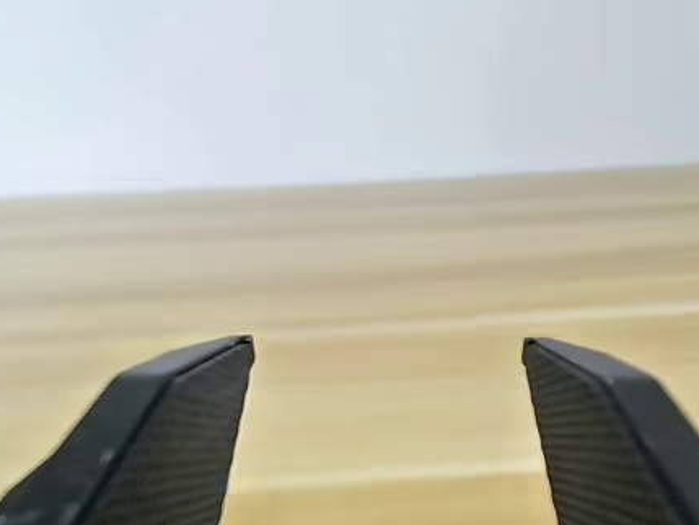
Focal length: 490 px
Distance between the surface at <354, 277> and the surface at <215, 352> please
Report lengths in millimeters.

270 mm

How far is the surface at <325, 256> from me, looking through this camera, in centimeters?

39.7 cm

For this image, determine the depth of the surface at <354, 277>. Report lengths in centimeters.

35.6 cm

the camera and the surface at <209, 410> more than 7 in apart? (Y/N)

N

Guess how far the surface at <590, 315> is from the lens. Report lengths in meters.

0.285 m

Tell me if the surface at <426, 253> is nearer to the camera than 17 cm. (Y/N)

N

